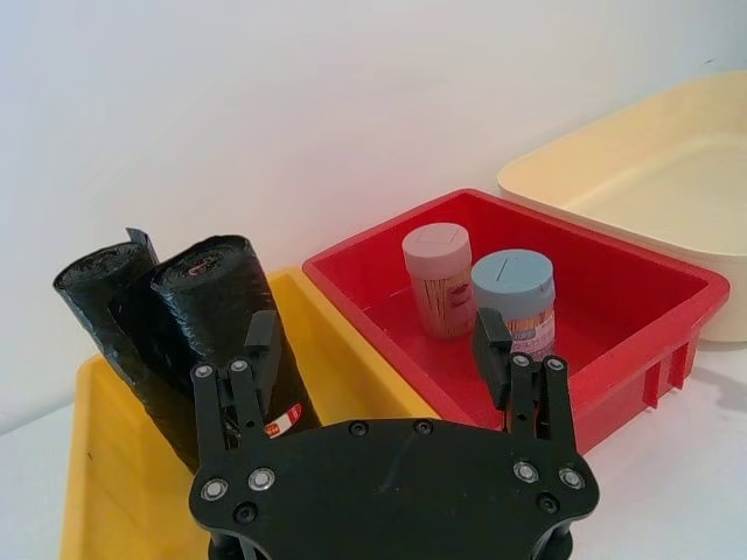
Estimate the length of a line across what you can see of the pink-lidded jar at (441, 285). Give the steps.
Actual size ≈ 9.1 cm
Edges: (433, 223), (449, 337)
Apparent size = √((449 − 433)² + (337 − 223)²) = 115 px
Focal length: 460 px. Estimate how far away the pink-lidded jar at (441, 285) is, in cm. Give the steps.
Depth = focal length × actual size ÷ apparent size = 460 × 9.1 ÷ 115 = 36.4 cm
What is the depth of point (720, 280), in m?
0.254
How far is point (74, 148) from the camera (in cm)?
36.1
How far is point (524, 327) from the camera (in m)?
0.283
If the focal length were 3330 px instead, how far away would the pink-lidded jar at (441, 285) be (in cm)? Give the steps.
Depth = focal length × actual size ÷ apparent size = 3330 × 9.1 ÷ 115 = 263.5 cm
